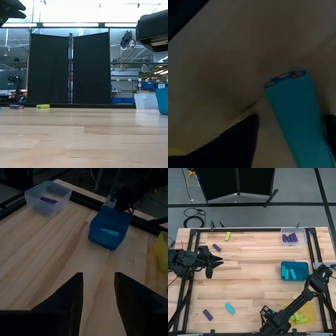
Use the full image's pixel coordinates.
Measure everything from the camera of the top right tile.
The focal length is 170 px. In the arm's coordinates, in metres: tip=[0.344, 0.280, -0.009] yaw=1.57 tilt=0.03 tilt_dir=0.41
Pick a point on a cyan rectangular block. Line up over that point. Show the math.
Cyan rectangular block: at (300, 125)
Where the gripper would land: (292, 120)
Gap right in the image ≈ 0.001 m
Gap up in the image ≈ 0.010 m (measured in the arm's xy plane; from this camera angle, the point appears below the landing spot)
Image right, in the arm's axes = (cos(yaw), sin(yaw)) = (cos(1.57), sin(1.57)) = (0.001, 1.000)
Image up, in the arm's axes = (-sin(yaw), cos(yaw)) = (-1.000, 0.001)
Move = gap right × image right + gap up × image up = 0.001 × (0.001, 1.000) + 0.010 × (-1.000, 0.001) = (-0.010, 0.001) m
Goal = tip + move = (0.344, 0.280) + (-0.010, 0.001) = (0.334, 0.281) m
Length of the move = √((-0.010)² + 0.001²) = 0.010 m
Lined up before the move (within 0.02 m)? 0.010 < 0.02, so yes
